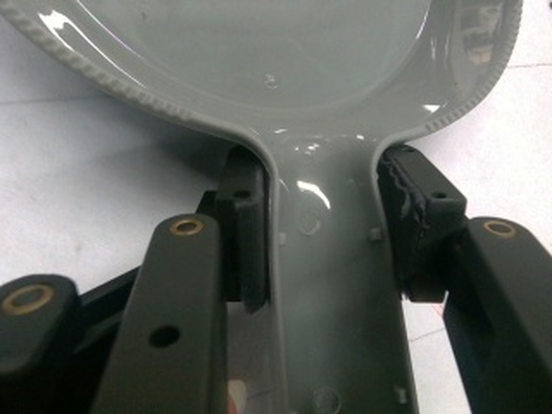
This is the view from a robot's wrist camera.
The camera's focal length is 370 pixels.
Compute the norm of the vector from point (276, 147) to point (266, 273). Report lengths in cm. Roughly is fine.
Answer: ~3 centimeters
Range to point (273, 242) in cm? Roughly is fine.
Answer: That's 9 centimeters.
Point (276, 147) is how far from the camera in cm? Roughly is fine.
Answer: Estimated at 10 centimeters.
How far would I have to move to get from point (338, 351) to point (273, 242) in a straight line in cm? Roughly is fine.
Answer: Roughly 3 centimeters in a straight line.
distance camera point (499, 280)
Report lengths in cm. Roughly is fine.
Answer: Somewhere near 6 centimeters.
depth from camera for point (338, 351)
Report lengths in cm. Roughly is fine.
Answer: I'd estimate 8 centimeters.
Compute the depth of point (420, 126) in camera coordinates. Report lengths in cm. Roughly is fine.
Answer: About 10 centimeters from the camera.
